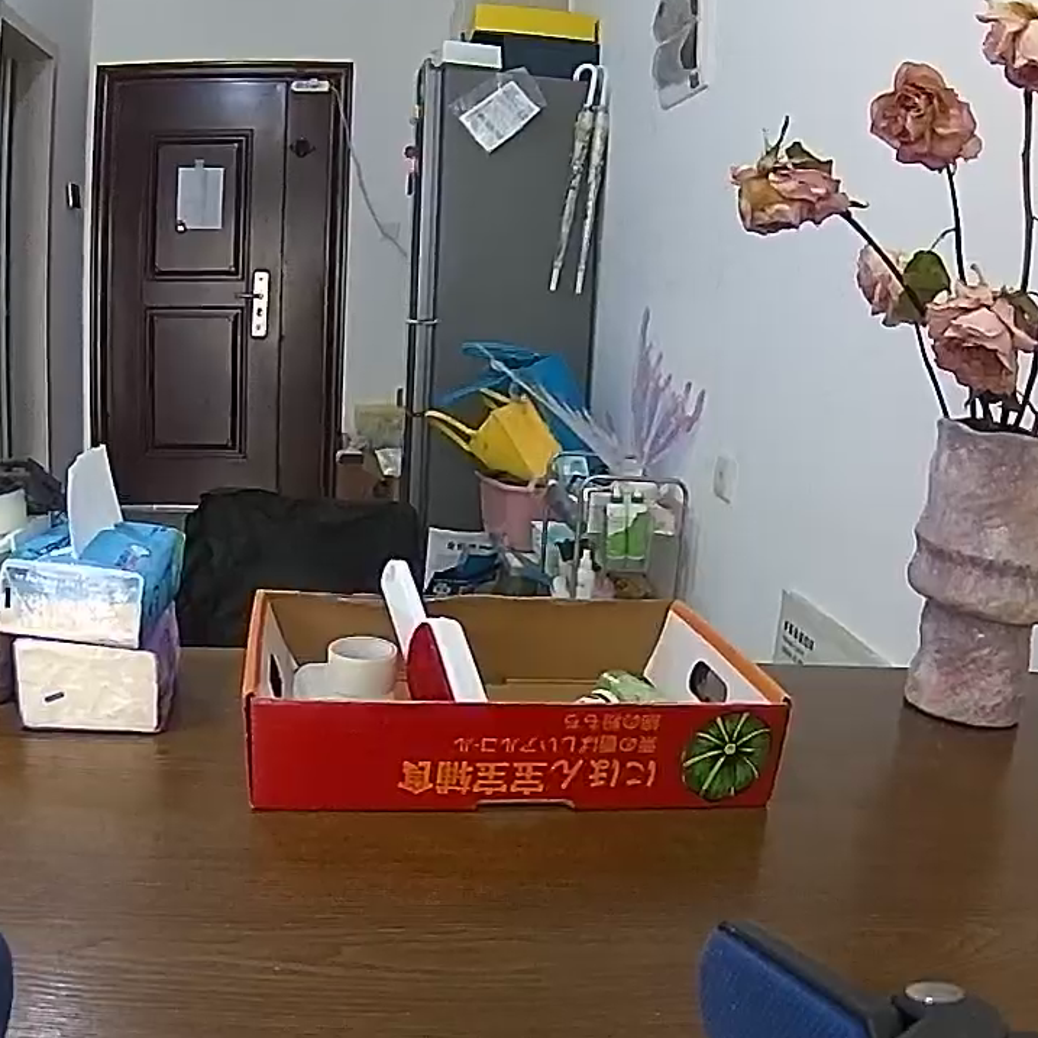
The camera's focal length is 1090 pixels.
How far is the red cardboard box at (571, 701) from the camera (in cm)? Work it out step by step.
Real size ≈ 33.0 cm
Endpoints: (245, 701), (788, 701)
Apparent size = 788 - 245 = 543 px
Distance = focal length · real size / apparent size = 1090 · 33.0 / 543 = 66.2 cm
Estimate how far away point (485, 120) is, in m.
3.006
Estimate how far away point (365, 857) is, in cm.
58.7
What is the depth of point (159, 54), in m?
4.392
